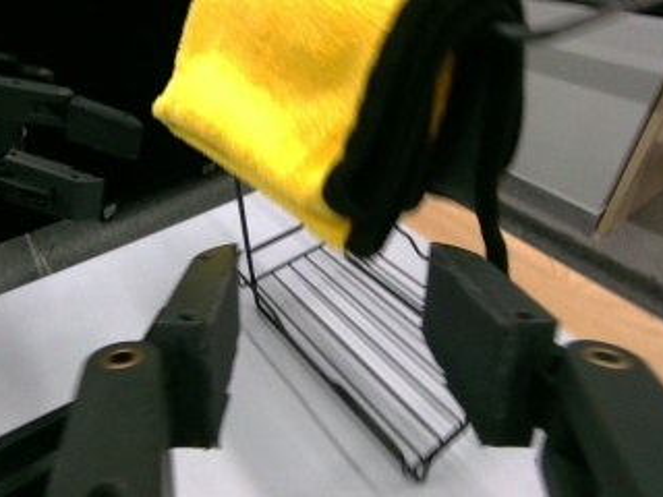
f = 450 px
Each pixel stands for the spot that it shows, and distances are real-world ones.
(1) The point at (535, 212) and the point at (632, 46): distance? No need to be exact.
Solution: The direct distance between the point at (535, 212) and the point at (632, 46) works out to 541 mm.
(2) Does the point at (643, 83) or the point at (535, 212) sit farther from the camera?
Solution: Of the point at (643, 83) and the point at (535, 212), the one farther from the camera is the point at (535, 212).
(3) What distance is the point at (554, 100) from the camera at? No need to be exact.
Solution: The z-distance from the camera to the point at (554, 100) is 1355 mm.
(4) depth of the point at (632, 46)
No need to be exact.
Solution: The camera is separated from the point at (632, 46) by 1154 mm.
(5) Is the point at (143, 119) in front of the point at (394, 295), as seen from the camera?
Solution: no
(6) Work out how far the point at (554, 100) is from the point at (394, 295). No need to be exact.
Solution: The vector from the point at (554, 100) to the point at (394, 295) has a length of 1199 mm.
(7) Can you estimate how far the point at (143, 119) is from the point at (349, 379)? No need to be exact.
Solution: A straight line from the point at (349, 379) to the point at (143, 119) would be 1329 mm long.
